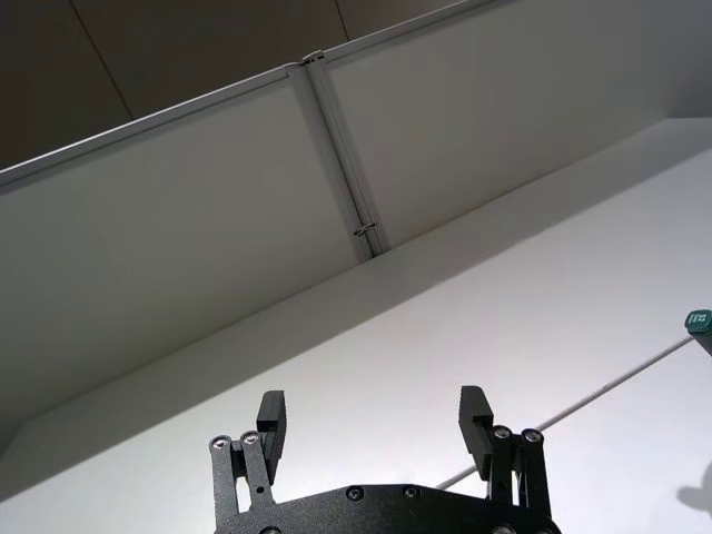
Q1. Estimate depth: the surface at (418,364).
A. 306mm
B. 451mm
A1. B

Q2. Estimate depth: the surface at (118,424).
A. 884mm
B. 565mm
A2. B

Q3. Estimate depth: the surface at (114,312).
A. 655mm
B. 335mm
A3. A

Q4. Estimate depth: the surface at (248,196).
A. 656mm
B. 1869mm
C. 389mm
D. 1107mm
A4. A

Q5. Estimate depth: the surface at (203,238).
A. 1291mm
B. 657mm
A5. B

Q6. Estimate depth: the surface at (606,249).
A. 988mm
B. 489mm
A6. B

